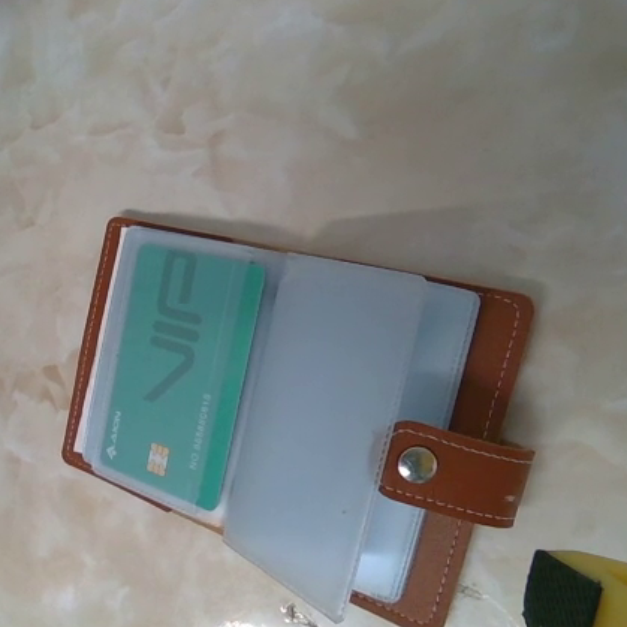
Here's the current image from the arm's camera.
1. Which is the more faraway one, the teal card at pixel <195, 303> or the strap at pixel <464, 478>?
teal card
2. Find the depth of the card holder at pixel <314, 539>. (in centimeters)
17.5
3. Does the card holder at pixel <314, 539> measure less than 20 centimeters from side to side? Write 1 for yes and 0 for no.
1
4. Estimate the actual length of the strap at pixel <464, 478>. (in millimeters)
36
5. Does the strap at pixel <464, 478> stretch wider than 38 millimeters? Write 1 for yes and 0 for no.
0
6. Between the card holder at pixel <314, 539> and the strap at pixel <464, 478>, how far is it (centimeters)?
4.9
